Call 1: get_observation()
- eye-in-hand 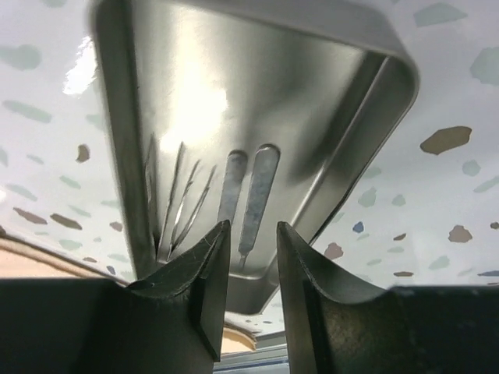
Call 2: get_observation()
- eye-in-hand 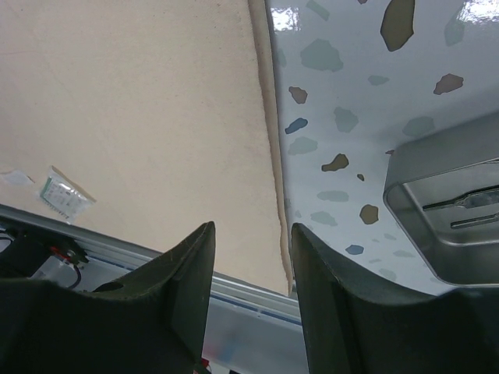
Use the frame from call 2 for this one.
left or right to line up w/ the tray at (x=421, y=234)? Relative to the gripper, the tray at (x=421, y=234) is on the right.
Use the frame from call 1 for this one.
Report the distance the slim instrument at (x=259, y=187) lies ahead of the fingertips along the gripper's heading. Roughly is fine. Projected onto the approach axis, the distance from the fingertips to the slim instrument at (x=259, y=187) comes to 21 mm.
